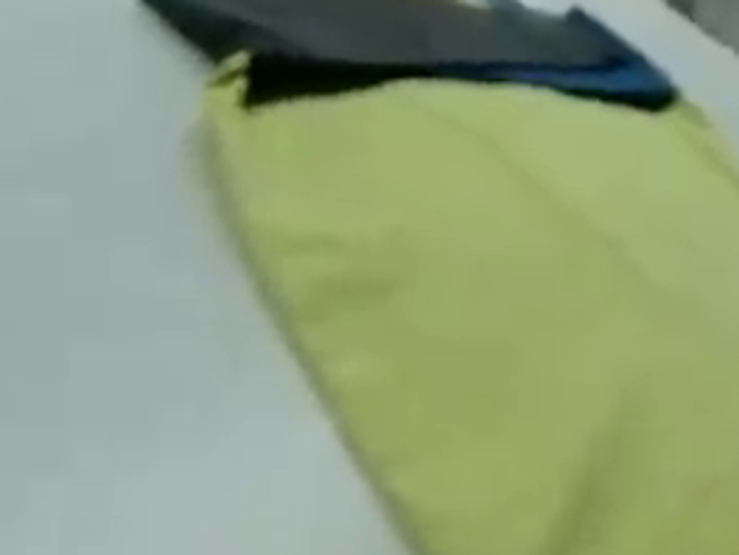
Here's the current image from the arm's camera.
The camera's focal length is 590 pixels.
* **point column 253, row 410 camera distance (millimetres):** 143
* **point column 614, row 158 camera distance (millimetres):** 289
* **point column 211, row 284 camera distance (millimetres):** 169
* **point column 118, row 452 camera distance (millimetres):** 127
